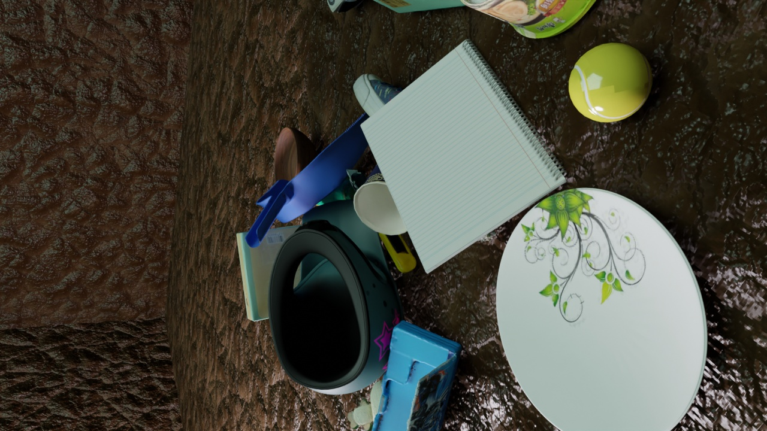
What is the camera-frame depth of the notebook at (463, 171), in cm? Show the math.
Edges: (404, 88), (497, 227)
Actual size parallel to the image plane ~ 19.4 cm
Apparent size = sqrt((497 - 404)**2 + (227 - 88)**2) = 167 px
Focal length ~ 550 px
Depth = focal length * actual size / apparent size = 550 * 19.4 / 167 = 63.9 cm
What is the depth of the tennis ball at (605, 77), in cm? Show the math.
Edges: (568, 82), (652, 82)
Actual size parallel to the image plane ~ 7.1 cm
Apparent size = 652 - 568 = 84 px
Depth = focal length * actual size / apparent size = 550 * 7.1 / 84 = 46.5 cm
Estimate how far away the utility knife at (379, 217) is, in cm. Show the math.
Edges: (366, 179), (407, 272)
Actual size parallel to the image plane ~ 14.6 cm
Apparent size = sqrt((407 - 366)**2 + (272 - 179)**2) = 102 px
Depth = focal length * actual size / apparent size = 550 * 14.6 / 102 = 78.7 cm
